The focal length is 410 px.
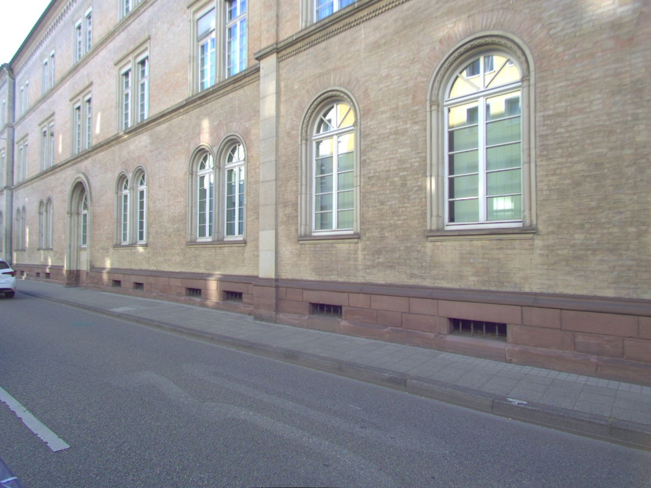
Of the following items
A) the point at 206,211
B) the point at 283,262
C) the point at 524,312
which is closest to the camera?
the point at 524,312

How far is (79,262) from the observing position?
61.6 ft

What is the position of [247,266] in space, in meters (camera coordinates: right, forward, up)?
(-1.94, 9.93, -0.54)

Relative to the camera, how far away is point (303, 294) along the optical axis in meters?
8.21

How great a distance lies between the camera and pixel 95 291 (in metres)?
16.0

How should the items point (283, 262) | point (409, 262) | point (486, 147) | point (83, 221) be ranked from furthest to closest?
point (83, 221), point (283, 262), point (409, 262), point (486, 147)

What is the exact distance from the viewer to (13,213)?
2596 cm

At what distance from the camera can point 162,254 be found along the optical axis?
41.6 ft

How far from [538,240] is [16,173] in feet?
102

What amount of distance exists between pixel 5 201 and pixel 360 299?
29.2 metres

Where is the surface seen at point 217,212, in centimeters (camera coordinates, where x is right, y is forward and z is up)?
(-294, 1085, 84)

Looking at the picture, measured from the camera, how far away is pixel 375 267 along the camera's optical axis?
7.20m

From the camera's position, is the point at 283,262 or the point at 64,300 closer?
the point at 283,262

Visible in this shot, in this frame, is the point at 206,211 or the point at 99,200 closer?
the point at 206,211

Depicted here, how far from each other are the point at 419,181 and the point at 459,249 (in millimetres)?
1273

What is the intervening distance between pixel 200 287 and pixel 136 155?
20.1 ft

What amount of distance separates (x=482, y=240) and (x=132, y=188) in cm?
1260

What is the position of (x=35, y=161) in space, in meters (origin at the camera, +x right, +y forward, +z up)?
(-17.12, 22.79, 4.75)

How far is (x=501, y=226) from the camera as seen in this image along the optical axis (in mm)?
6111

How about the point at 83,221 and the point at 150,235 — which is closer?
the point at 150,235

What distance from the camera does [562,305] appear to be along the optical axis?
17.5 feet

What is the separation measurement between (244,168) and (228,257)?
89.5 inches

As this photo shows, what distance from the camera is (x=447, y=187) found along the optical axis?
6623 mm
